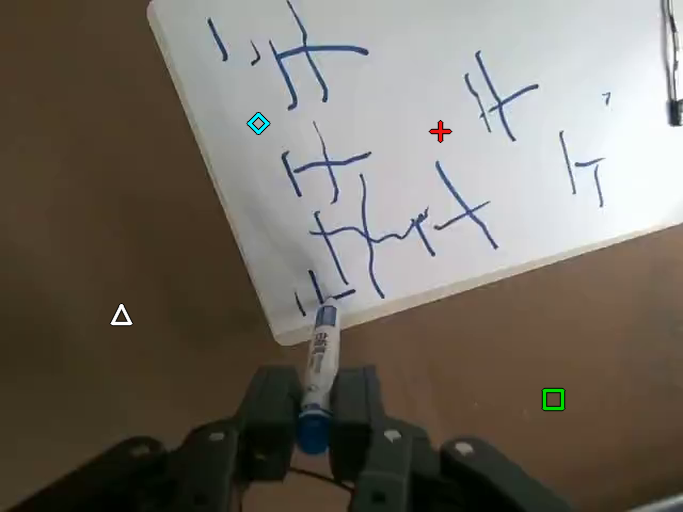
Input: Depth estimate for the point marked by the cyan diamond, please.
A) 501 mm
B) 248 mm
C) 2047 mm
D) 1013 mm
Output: B
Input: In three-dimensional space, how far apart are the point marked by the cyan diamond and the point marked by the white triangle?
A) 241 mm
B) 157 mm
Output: B
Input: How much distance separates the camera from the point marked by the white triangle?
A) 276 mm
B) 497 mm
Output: A
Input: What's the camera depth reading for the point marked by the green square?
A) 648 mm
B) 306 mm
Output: B
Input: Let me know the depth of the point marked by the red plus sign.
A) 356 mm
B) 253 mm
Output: B
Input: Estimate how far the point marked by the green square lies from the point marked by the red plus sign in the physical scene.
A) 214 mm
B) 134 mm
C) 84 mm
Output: A
